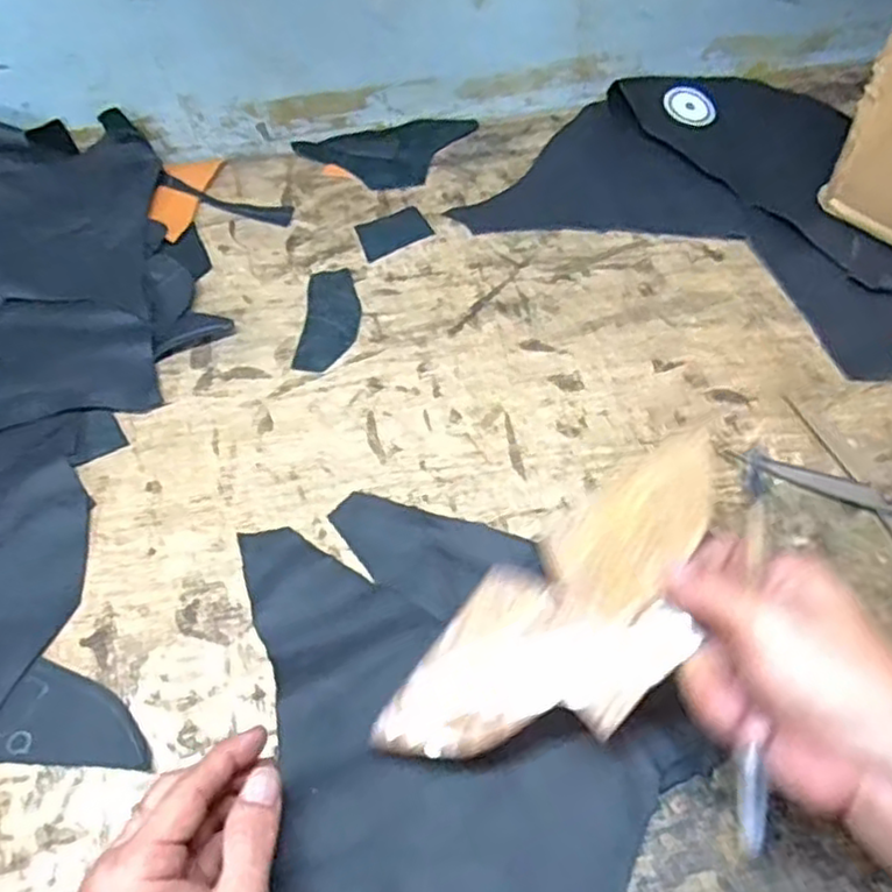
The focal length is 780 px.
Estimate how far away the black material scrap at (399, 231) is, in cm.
55.8
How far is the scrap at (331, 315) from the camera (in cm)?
51.0
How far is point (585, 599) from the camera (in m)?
0.323
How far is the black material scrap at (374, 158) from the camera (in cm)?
60.8
